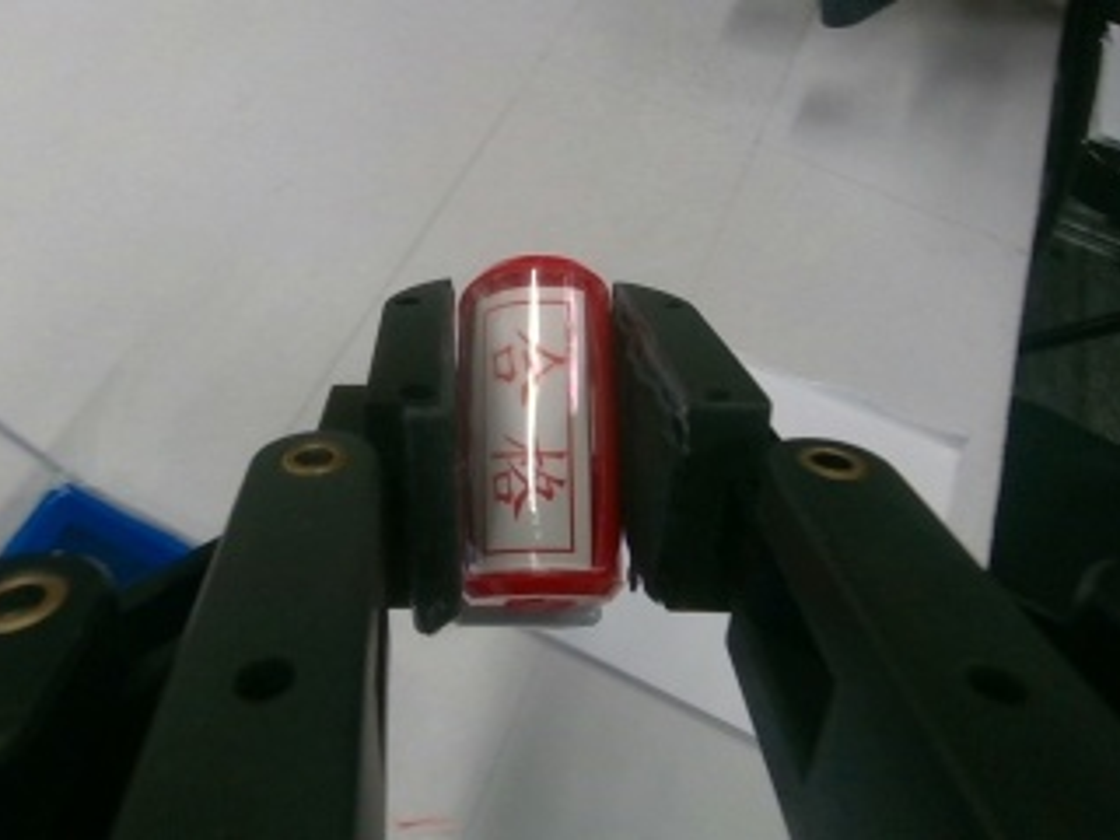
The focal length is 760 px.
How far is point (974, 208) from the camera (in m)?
0.289
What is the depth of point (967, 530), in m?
0.223
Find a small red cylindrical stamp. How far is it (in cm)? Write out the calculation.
Location: (537, 442)
Edges: (532, 256), (544, 610)
Size in pixels = sqrt((544 - 532)**2 + (610 - 256)**2) = 354 px
Real size ~ 4.9 cm
Distance = focal length * real size / size in pixels = 760 * 4.9 / 354 = 10.5 cm
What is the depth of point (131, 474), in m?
0.212
